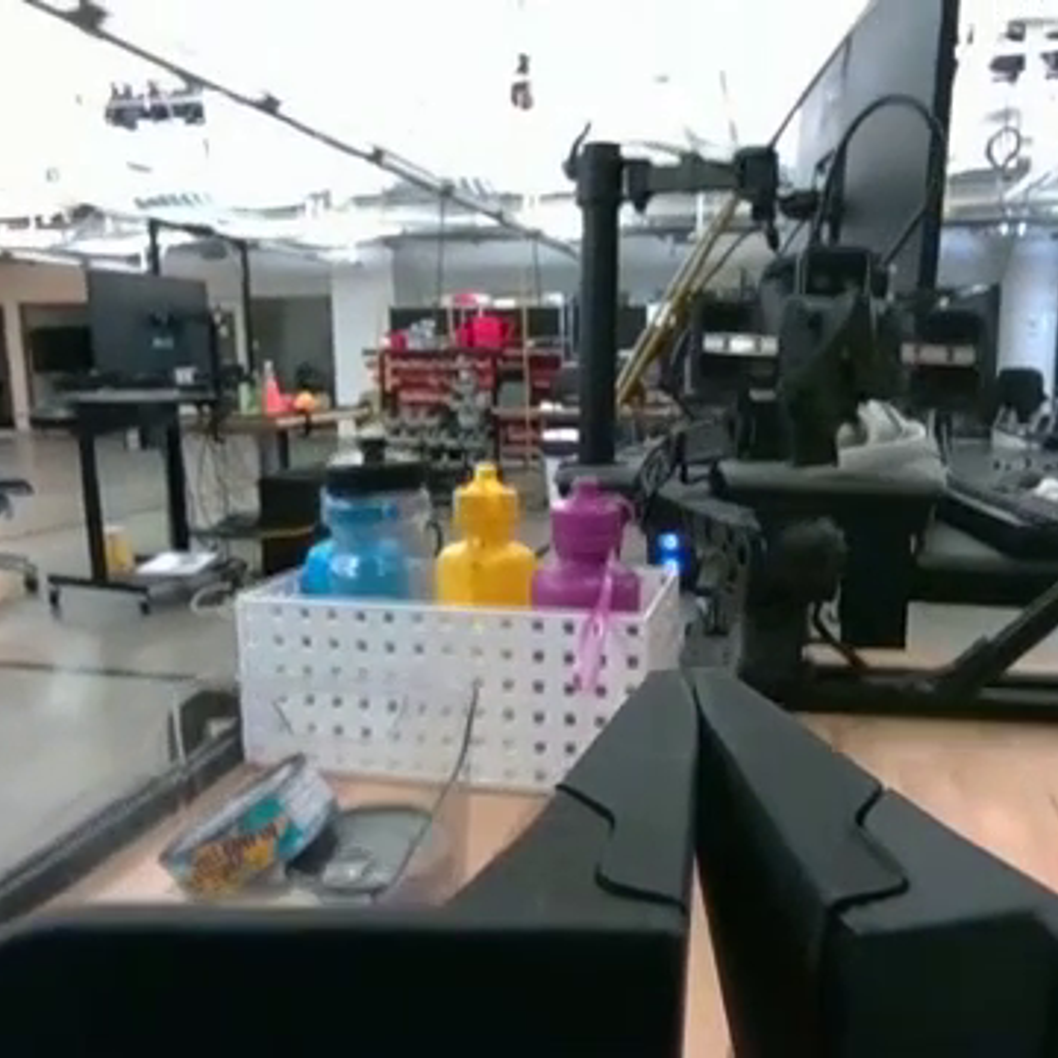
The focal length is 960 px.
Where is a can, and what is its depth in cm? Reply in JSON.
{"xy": [260, 833], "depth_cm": 44.8}
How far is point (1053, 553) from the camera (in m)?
1.014
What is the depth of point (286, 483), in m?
4.775
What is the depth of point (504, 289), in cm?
520.0
